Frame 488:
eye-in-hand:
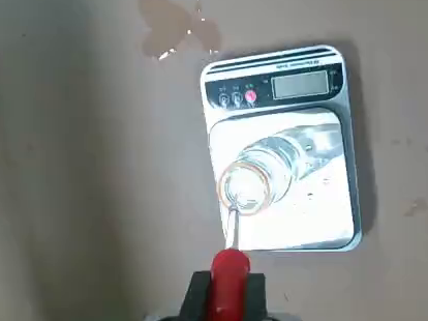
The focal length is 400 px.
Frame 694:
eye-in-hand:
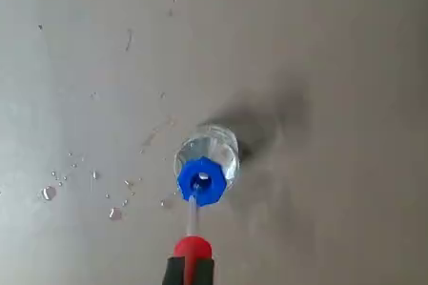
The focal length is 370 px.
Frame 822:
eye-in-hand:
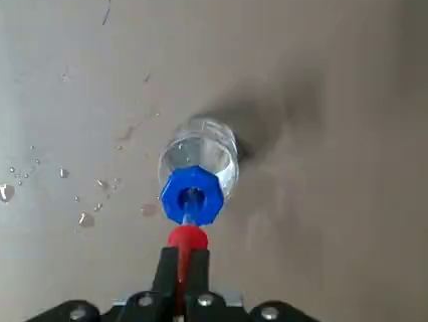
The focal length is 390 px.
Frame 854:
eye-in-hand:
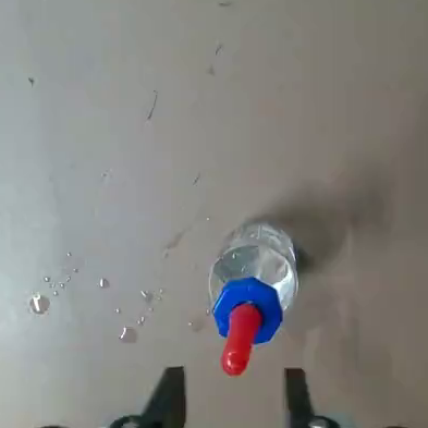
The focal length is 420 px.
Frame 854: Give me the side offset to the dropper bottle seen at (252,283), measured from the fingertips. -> right 0.5 centimetres
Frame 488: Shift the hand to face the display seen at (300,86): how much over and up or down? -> right 5.3 centimetres and up 9.0 centimetres
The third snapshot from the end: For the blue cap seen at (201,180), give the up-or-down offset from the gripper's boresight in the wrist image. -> up 1.5 centimetres
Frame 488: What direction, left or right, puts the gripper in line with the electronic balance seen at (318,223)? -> right
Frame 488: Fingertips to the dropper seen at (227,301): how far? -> 2.1 centimetres
